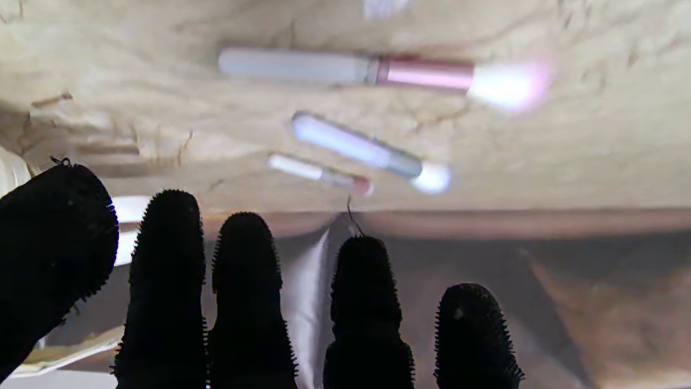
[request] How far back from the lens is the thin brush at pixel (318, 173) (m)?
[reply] 0.378
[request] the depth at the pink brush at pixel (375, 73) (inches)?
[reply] 7.9
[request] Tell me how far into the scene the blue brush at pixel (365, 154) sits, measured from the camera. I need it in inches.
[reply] 12.0
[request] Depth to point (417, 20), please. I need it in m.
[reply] 0.181
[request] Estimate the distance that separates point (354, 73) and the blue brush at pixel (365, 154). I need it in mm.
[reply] 108
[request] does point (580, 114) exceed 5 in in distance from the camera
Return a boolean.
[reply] True
